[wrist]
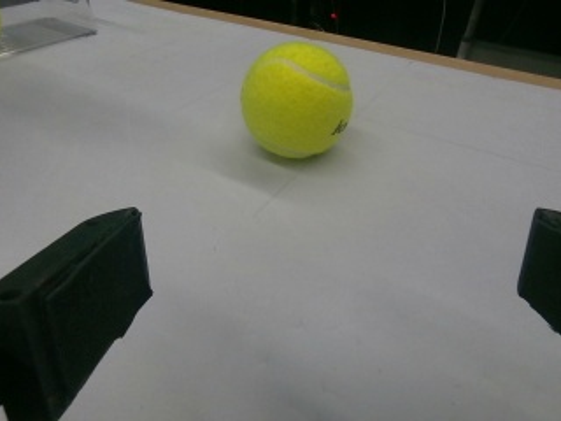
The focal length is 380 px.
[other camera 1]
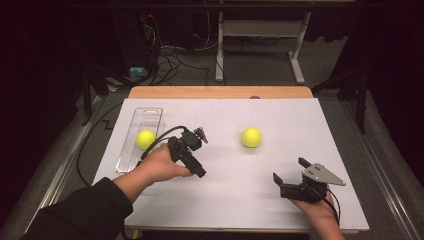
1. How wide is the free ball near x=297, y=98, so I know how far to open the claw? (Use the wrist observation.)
6 cm
